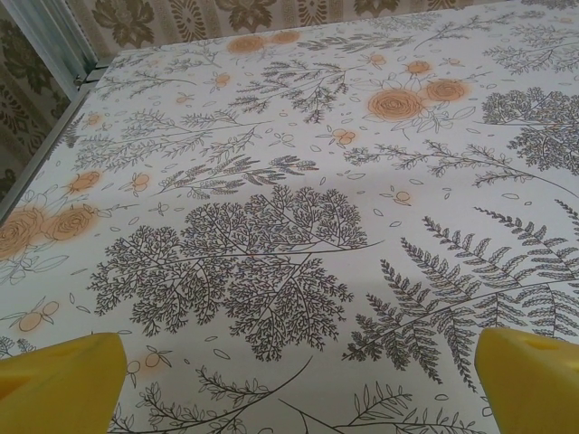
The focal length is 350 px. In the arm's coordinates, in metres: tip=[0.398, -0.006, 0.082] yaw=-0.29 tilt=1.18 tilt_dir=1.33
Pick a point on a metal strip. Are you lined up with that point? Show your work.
Metal strip: at (11, 199)
Spot straight below the gripper: (318, 410)
Gap right in the image ≈ -0.224 m
Gap up in the image ≈ 0.150 m
Image right, in the arm's axes = (cos(yaw), sin(yaw)) = (cos(-0.29), sin(-0.29)) = (0.958, -0.286)
Image up, in the arm's axes = (-sin(yaw), cos(yaw)) = (0.286, 0.958)
Move = gap right × image right + gap up × image up = -0.224 × (0.958, -0.286) + 0.150 × (0.286, 0.958) = (-0.172, 0.208) m
New position = tip + move = (0.398, -0.006) + (-0.172, 0.208) = (0.226, 0.202) m
Distance to move = √((-0.172)² + 0.208²) = 0.270 m
Lined up (within 0.02 m)? 0.270 ≥ 0.02, so no
